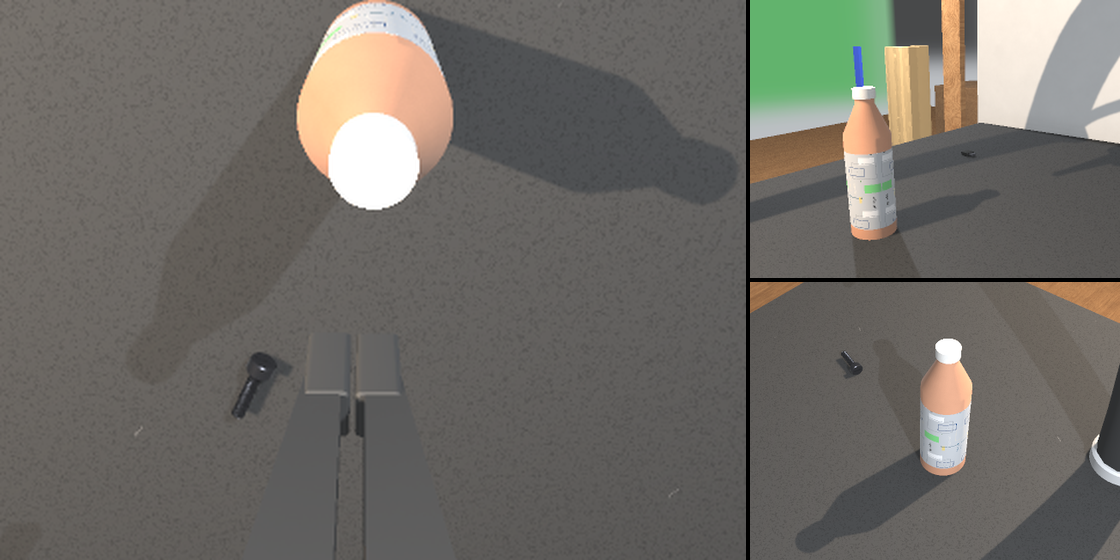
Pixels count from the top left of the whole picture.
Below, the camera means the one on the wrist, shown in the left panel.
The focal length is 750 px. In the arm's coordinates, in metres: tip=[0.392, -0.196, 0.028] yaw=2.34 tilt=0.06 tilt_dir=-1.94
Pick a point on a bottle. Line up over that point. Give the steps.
Bottle: pixel (375, 90)
Going straight down, the gripper lands at: (364, 175)
Offset right in the picture: about 0.002 m
Offset up in the picture: about 0.021 m
Picture right, in the arm's axes = (cos(yaw), sin(yaw)) = (cos(2.34), sin(2.34)) = (-0.696, 0.718)
Picture up, in the arm's axes = (-sin(yaw), cos(yaw)) = (-0.718, -0.696)
Move = offset right * picture right + offset up * picture up = 0.002 * (-0.696, 0.718) + 0.021 * (-0.718, -0.696) = (-0.016, -0.013) m
New position = tip + move = (0.392, -0.196) + (-0.016, -0.013) = (0.376, -0.209) m
Length of the move = sqrt((-0.016)^2 + (-0.013)^2) = 0.021 m
Already lined up (within 0.02 m)? 0.021 >= 0.02, so no
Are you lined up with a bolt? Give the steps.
Bolt: pixel (258, 375)
Going straight down, the gripper lands at: (364, 175)
Offset right in the picture: about -0.069 m
Offset up in the picture: about -0.205 m
Picture right, in the arm's axes = (cos(yaw), sin(yaw)) = (cos(2.34), sin(2.34)) = (-0.696, 0.718)
Picture up, in the arm's axes = (-sin(yaw), cos(yaw)) = (-0.718, -0.696)
Move = offset right * picture right + offset up * picture up = -0.069 * (-0.696, 0.718) + (-0.205) * (-0.718, -0.696) = (0.195, 0.093) m
New position = tip + move = (0.392, -0.196) + (0.195, 0.093) = (0.587, -0.103) m
Length of the move = sqrt(0.195^2 + 0.093^2) = 0.216 m
Lined up (within 0.02 m)? 0.216 >= 0.02, so no
